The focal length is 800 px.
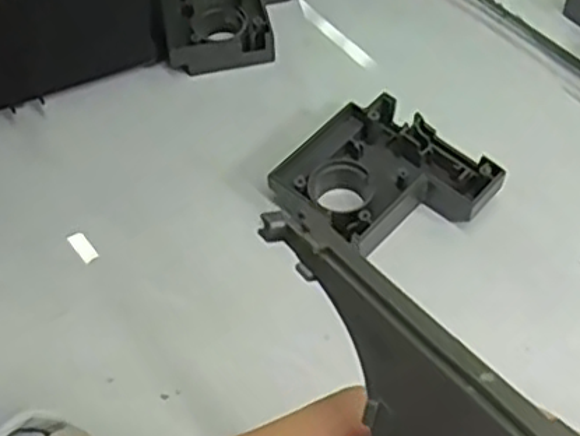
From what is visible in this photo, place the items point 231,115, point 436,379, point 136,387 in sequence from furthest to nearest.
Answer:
point 231,115 > point 136,387 > point 436,379

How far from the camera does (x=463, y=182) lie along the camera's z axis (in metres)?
0.38

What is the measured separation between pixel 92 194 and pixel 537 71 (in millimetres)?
242

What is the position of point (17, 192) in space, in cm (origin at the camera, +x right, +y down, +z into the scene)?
(-13.5, -1.3, 39.7)

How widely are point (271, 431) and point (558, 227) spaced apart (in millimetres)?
215

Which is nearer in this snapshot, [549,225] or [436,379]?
[436,379]

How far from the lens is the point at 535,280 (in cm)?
36.3

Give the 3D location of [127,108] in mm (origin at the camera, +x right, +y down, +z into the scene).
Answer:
(-87, -59, 428)

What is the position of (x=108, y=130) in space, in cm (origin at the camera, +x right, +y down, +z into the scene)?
(-9.5, -4.6, 42.1)

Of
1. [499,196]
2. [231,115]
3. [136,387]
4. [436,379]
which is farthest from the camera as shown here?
[231,115]

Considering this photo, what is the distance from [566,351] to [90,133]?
0.26 meters

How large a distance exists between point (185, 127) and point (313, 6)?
0.12m

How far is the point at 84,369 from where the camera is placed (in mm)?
346

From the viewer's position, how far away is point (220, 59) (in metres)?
0.44

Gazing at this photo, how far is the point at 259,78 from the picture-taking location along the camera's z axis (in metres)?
0.44

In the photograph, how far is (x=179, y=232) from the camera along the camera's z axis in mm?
385

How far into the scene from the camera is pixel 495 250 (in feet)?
1.21

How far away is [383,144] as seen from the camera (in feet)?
1.32

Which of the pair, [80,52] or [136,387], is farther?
[80,52]

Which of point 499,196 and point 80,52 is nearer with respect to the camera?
point 499,196

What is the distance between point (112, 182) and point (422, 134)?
15.4 cm

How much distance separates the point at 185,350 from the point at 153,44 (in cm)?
18.0

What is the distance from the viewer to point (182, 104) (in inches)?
16.79
